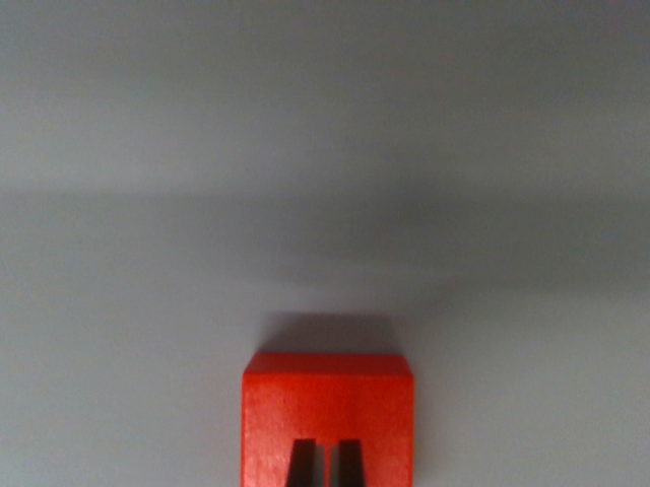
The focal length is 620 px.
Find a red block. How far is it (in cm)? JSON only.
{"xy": [328, 398], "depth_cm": 15.9}
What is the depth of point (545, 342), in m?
0.177
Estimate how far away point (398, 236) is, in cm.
17.4
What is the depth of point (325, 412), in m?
0.159
